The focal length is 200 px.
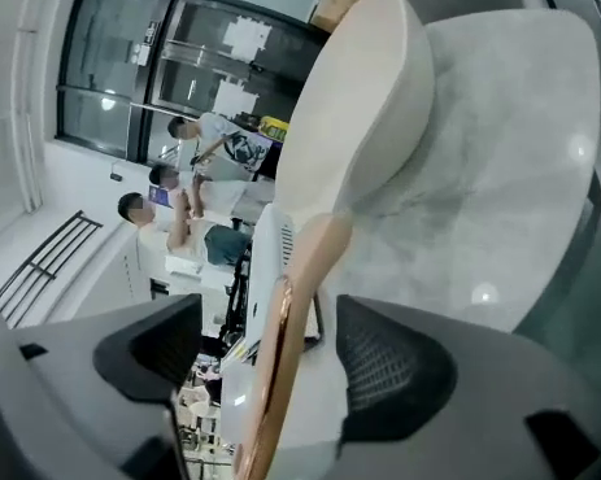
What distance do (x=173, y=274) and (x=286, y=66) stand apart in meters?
3.63

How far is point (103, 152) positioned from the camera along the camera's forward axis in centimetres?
199.8

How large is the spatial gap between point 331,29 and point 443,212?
8.693 feet

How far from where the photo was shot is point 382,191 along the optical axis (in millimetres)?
224

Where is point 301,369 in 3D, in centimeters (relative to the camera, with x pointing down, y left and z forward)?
(19.1, -0.7, 27.4)

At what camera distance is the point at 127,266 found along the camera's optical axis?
3.04 meters

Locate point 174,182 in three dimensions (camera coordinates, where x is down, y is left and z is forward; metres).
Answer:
(-0.488, 1.108, 1.453)

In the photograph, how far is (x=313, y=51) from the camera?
1.78 m

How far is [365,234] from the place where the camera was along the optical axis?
0.24 meters

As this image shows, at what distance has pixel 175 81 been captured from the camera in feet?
5.57

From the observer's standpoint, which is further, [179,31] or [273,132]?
[179,31]

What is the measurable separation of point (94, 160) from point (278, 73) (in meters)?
3.05

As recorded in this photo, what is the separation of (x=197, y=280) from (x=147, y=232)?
2.23 m

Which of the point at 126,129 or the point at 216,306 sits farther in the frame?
the point at 216,306

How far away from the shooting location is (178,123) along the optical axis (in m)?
1.18

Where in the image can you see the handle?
(303, 262)

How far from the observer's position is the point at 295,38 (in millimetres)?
1642

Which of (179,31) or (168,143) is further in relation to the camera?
(168,143)
